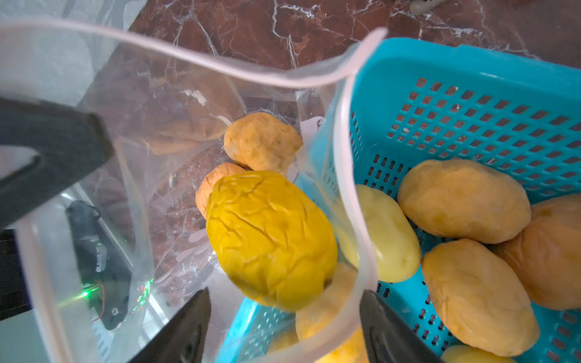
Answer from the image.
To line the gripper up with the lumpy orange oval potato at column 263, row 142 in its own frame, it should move 2.3 centimetres left and 2.9 centimetres up.
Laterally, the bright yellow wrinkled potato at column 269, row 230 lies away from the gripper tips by 0.7 centimetres left.
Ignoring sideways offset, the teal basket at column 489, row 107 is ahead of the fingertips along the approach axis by 9.2 centimetres.
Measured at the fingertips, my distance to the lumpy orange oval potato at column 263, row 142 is 14.5 centimetres.
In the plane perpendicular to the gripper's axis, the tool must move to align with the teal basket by 14.6 centimetres right and 6.8 centimetres up.
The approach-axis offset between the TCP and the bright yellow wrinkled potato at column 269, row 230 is 1.1 centimetres.
